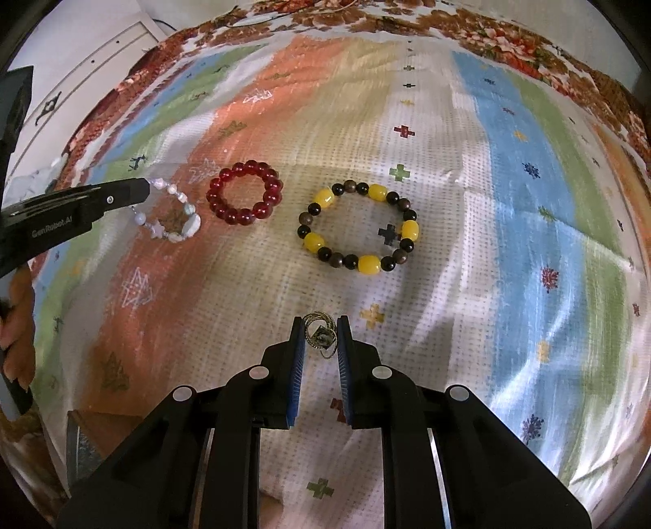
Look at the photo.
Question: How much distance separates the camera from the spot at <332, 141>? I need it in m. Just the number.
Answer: 0.207

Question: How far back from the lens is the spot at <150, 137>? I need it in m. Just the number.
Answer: 0.276

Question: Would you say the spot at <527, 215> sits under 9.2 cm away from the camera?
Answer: no

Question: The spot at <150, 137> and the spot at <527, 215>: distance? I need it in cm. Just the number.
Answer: 47.9

